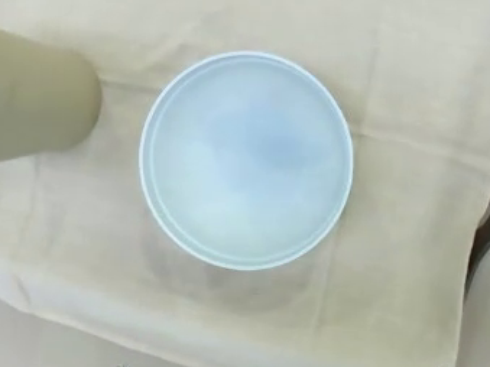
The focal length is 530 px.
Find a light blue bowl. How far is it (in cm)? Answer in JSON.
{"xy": [247, 139], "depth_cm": 29.8}
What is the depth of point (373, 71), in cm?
29.6
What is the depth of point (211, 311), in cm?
33.2
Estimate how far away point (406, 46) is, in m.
0.29
